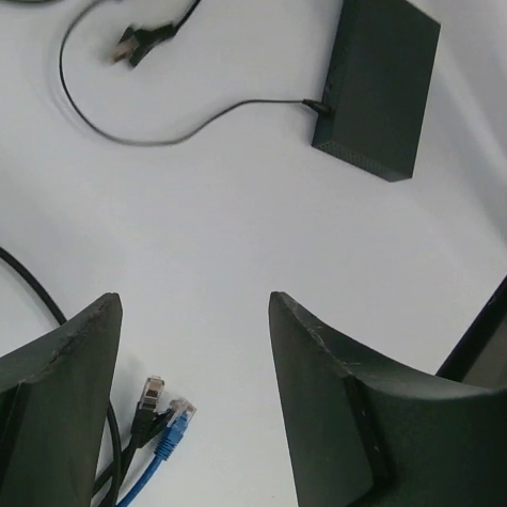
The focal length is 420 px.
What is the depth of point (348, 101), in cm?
35.6
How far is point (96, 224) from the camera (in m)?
0.29
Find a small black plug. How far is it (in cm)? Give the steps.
Pixel: (137, 42)
Edges: (130, 27), (150, 51)
Apparent span = sqrt((150 - 130)**2 + (51 - 27)**2) = 31 px
Physical span ~ 2.2 cm
Distance = focal length * physical span / apparent span = 420 * 2.2 / 31 = 29.8 cm
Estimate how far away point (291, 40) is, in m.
0.36
